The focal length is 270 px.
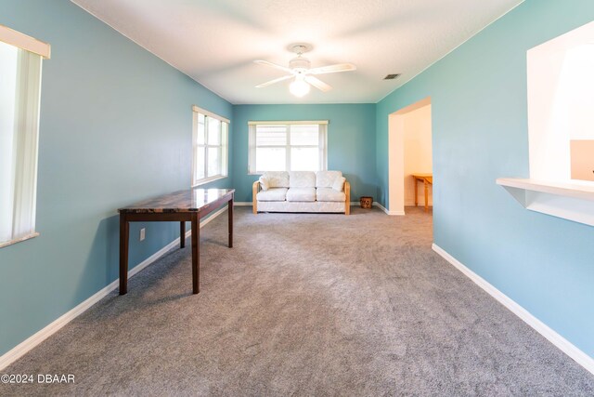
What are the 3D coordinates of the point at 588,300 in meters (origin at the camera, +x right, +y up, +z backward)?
(1.60, -0.56, -1.50)

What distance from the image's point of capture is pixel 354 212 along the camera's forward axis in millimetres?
5762

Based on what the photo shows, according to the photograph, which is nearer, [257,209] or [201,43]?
[201,43]

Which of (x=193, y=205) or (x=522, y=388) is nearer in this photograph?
(x=522, y=388)

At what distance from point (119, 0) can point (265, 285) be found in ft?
8.12

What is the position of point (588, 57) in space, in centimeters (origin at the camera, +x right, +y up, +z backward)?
(211, 102, -197)

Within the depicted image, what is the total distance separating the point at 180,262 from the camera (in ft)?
9.81

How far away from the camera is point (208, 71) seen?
3.75 meters

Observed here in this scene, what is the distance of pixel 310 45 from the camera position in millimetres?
2859

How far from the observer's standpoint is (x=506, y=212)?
2133 mm

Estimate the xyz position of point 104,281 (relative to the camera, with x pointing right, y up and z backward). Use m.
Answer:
(-1.60, -0.69, -2.28)

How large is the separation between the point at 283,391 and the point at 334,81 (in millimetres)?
4178

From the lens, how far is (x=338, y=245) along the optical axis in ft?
11.7

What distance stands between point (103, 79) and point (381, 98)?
4.93 m

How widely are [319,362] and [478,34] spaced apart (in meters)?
2.97

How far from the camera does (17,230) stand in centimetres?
155

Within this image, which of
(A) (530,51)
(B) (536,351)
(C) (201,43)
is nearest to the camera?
(B) (536,351)

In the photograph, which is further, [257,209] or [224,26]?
[257,209]

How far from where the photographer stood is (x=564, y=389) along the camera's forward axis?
1319mm

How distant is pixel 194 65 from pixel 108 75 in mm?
1389

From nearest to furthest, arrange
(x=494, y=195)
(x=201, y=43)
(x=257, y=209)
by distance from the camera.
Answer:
(x=494, y=195), (x=201, y=43), (x=257, y=209)

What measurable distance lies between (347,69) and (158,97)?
2166 mm

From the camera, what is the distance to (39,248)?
170 centimetres
